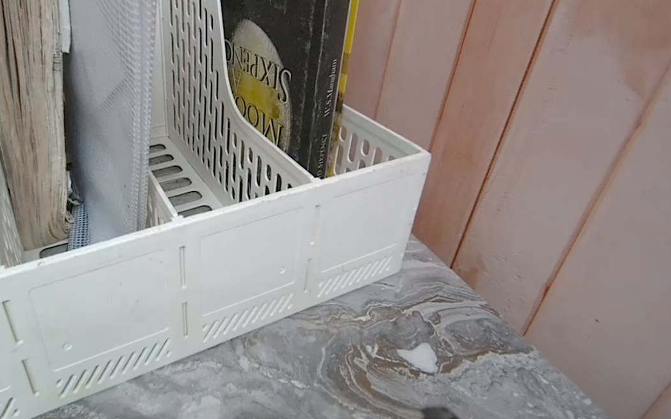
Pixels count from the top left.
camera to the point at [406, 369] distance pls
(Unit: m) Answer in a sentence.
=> That's 0.266 m.
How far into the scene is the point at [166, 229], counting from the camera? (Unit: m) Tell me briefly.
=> Estimated at 0.182 m.
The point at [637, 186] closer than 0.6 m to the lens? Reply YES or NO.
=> YES
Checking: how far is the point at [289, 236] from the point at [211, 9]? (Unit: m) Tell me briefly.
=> Looks like 0.163 m.
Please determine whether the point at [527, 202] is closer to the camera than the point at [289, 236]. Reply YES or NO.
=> NO
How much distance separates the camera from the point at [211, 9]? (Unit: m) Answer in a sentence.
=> That's 0.282 m.
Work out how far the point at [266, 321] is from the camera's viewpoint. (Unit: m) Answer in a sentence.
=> It's roughly 0.260 m from the lens.
